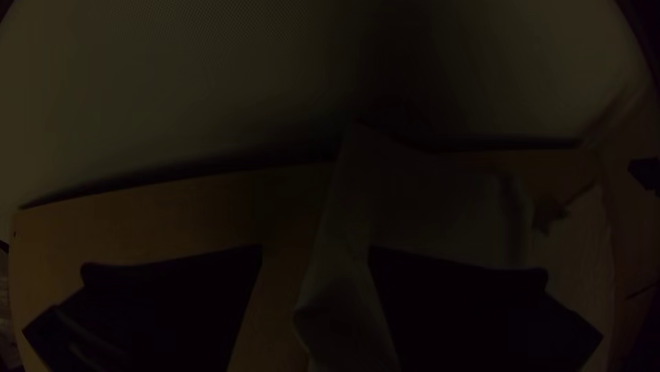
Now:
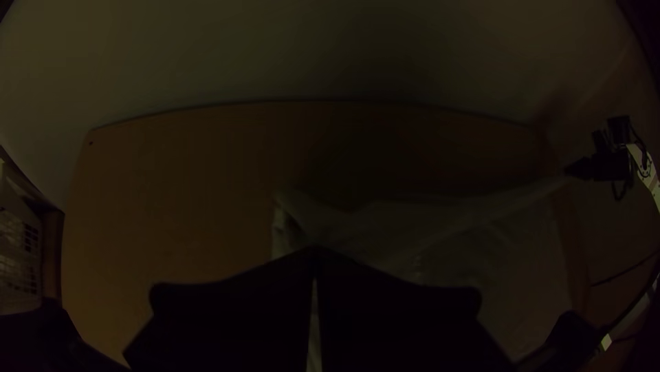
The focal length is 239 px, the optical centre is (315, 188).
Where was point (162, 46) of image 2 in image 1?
[14, 91]
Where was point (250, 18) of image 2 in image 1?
out of view
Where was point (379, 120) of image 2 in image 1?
[463, 185]
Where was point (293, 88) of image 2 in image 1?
[284, 123]
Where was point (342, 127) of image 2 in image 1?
[399, 220]
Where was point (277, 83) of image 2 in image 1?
[244, 116]
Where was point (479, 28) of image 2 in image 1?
out of view
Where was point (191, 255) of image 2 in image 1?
out of view
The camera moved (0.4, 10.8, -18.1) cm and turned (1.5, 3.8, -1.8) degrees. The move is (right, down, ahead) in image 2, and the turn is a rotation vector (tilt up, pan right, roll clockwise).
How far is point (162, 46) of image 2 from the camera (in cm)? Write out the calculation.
Same point in image 1: (14, 91)
Lens distortion: too large to triangulate
Depth by eye ≈ 20.3 cm
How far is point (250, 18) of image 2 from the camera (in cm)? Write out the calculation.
Same point in image 1: out of view, so can't triangulate
Depth by eye ≈ 21.0 cm
